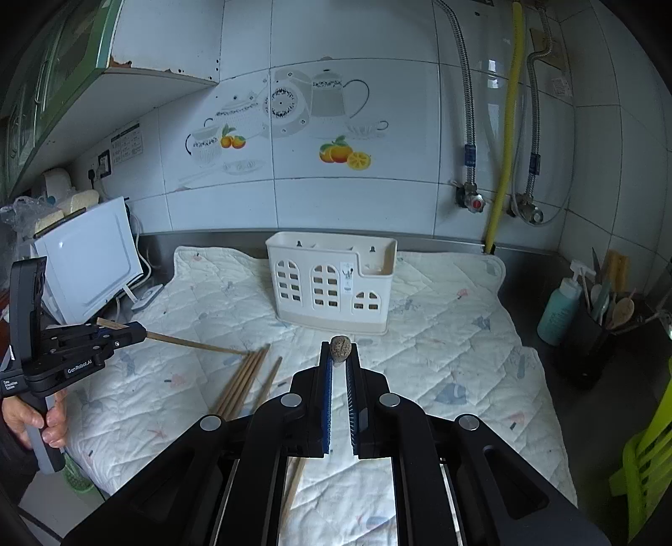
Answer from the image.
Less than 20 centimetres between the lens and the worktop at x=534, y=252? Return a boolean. False
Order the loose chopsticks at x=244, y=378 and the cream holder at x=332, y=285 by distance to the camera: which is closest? The loose chopsticks
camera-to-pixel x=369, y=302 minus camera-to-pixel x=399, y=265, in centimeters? -11.3 centimetres
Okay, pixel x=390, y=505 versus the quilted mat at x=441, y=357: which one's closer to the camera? Pixel x=390, y=505
